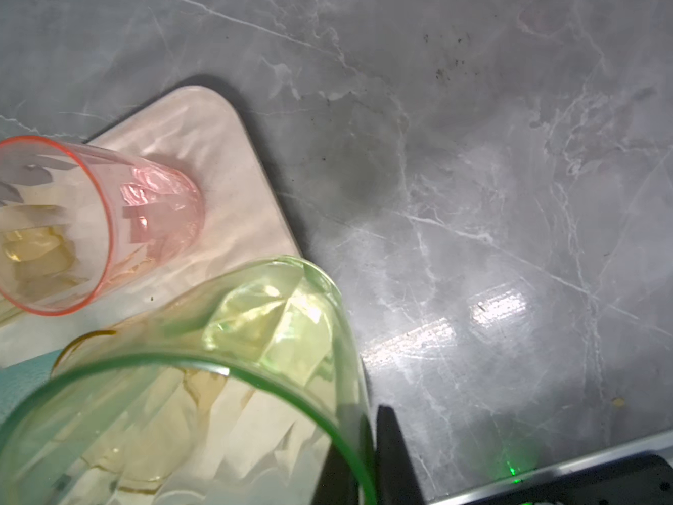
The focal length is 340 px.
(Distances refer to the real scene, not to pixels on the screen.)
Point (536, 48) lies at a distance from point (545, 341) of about 7.1 inches.
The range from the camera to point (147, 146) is 10.2 inches.
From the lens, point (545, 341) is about 8.9 inches away.
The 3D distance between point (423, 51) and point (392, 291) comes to 6.0 inches.
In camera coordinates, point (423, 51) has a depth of 8.2 inches.
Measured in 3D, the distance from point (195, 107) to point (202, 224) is 3.1 inches.
